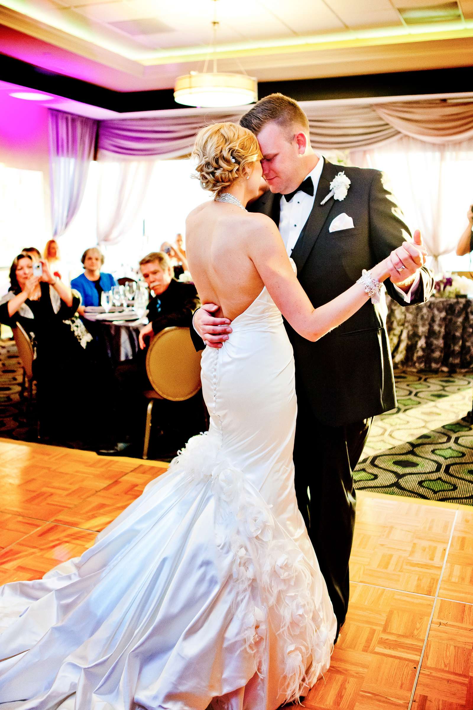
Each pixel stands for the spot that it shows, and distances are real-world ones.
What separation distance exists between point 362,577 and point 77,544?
1.26 m

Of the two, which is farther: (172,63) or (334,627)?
(172,63)

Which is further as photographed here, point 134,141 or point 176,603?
point 134,141

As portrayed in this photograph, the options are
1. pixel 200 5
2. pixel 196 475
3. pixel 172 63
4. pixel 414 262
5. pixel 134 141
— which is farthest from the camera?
pixel 134 141

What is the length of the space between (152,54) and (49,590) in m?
6.50

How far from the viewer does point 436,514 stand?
3.21 meters

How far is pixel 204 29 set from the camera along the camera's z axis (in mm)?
6074

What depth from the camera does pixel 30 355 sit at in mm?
4715

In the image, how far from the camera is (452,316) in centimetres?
640

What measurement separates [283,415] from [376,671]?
91 cm

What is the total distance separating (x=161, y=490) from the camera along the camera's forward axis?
79.4 inches

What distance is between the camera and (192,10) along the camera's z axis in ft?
18.0

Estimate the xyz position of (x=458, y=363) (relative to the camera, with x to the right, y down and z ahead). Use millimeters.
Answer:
(2331, 85, 6547)

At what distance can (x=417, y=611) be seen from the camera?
2365mm

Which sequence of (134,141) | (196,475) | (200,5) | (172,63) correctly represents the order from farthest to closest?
(134,141) > (172,63) > (200,5) > (196,475)

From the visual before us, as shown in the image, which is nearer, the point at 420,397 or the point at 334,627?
the point at 334,627

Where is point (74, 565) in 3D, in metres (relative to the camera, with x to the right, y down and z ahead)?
(-0.64, 0.83, 2.47)

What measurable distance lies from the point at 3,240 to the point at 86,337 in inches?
184

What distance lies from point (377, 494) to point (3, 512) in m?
2.00

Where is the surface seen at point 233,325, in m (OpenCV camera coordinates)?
(-0.01, -0.09, 1.86)

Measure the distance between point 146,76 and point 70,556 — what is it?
20.6ft

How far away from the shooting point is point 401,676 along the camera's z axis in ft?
6.58

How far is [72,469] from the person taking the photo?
12.5 feet
